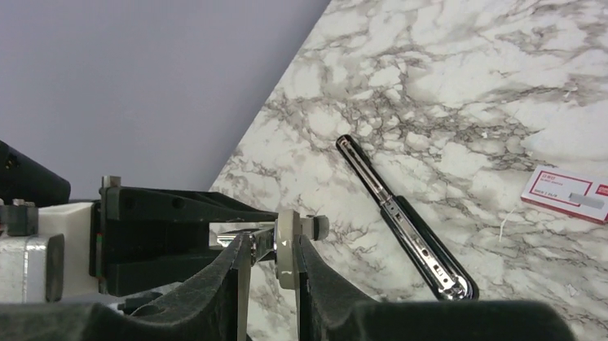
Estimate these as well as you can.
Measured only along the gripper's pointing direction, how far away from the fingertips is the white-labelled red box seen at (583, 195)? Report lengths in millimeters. That'd be 130 mm.
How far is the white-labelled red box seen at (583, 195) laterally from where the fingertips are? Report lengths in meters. Roughly 0.283 m to the right.
